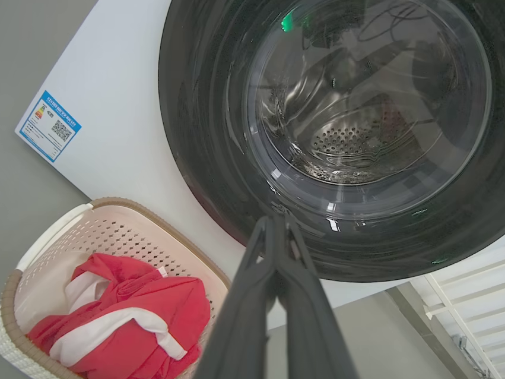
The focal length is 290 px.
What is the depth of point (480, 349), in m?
1.325
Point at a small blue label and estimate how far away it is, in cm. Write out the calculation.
Pixel: (51, 127)
Endpoints: (31, 112), (68, 142)
Apparent size = √((68 - 31)² + (142 - 112)²) = 48 px
Actual size ≈ 6.8 cm
Distance = focal length × actual size / apparent size = 290 × 6.8 / 48 = 41.1 cm
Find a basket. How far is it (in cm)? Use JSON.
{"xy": [111, 227], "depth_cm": 41.7}
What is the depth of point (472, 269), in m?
1.180
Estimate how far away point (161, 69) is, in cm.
31.7
